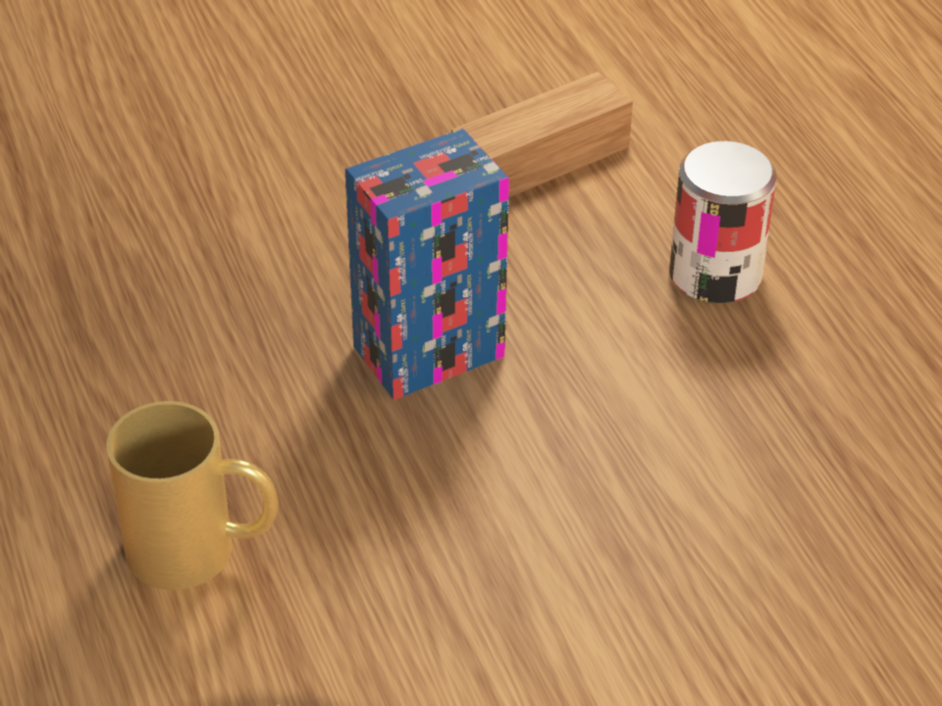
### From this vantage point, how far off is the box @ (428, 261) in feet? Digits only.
4.6

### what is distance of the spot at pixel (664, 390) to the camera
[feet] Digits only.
4.9

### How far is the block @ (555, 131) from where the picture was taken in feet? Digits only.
5.4

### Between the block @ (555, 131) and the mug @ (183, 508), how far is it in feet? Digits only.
1.7

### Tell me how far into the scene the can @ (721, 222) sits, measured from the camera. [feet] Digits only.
4.9

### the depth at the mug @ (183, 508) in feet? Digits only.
4.2

